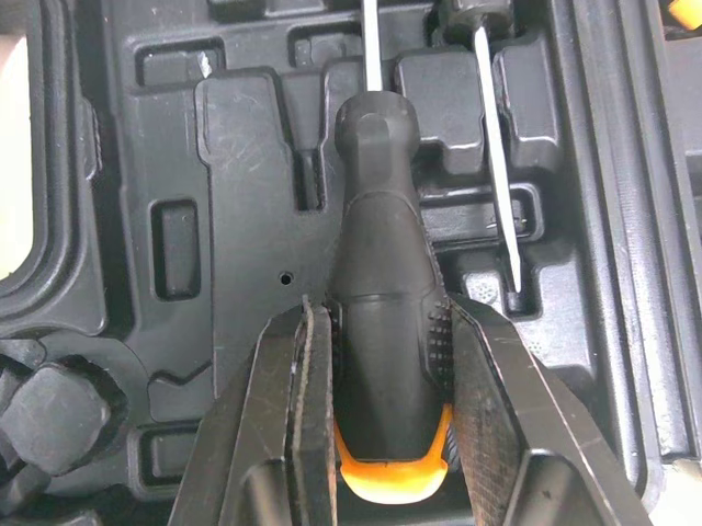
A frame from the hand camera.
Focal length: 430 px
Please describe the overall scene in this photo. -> A gripper with two dark jaws is positioned around the black and orange handle of a screwdriver. Beneath it is a black molded plastic tool case with numerous shaped recesses. Another tool with a slender metal shaft rests in the case to the right.
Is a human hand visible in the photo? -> No, none is visible.
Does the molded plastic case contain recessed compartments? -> Yes, it contains several.
How much distance lies between the spot at column 173, row 355 and the screwdriver near column 380, row 185, point to point? -> 7.4 cm.
